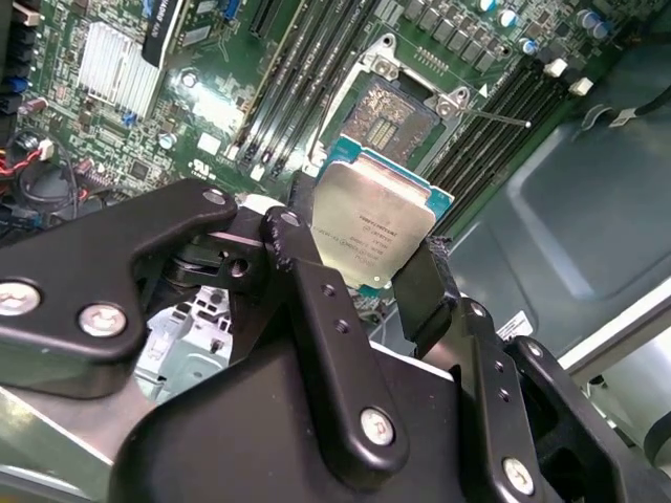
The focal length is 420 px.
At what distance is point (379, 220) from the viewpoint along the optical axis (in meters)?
0.14

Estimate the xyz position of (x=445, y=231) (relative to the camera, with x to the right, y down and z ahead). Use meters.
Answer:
(0.081, -0.013, 0.304)

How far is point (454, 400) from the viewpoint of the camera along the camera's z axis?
8.7 cm

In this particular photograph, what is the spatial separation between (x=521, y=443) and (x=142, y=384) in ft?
0.95

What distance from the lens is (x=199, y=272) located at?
0.10 m

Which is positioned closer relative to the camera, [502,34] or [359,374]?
[359,374]

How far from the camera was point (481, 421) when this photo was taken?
75 millimetres

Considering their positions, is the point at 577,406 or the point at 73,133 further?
the point at 73,133

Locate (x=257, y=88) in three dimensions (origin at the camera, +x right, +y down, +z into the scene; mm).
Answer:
(-48, -101, 261)

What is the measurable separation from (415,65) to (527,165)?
0.10 m

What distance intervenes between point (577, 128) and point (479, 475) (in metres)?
0.25

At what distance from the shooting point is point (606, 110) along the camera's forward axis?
0.757 feet

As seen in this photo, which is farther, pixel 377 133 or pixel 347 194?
pixel 377 133

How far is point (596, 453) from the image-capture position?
0.09 metres

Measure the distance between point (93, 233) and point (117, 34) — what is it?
0.22 meters

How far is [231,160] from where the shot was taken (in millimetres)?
288

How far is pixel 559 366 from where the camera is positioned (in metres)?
0.11

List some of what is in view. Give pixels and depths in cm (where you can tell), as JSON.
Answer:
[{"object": "cpu", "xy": [374, 222], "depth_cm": 14.3}, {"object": "thin wire lever", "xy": [493, 117]}]
